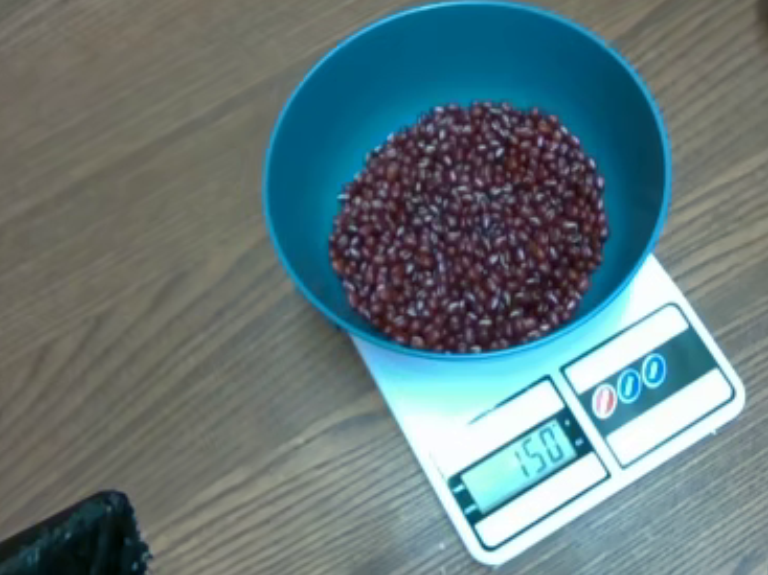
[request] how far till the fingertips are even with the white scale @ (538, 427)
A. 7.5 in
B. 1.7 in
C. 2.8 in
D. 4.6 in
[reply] A. 7.5 in
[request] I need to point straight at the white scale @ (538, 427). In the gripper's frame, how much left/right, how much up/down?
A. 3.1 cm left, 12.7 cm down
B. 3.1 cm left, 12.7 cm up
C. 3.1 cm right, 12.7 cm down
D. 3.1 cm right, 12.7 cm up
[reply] C. 3.1 cm right, 12.7 cm down
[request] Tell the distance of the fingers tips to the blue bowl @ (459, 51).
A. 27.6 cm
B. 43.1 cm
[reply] A. 27.6 cm
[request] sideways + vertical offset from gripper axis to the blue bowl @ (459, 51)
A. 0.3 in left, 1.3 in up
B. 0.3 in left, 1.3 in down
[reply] A. 0.3 in left, 1.3 in up
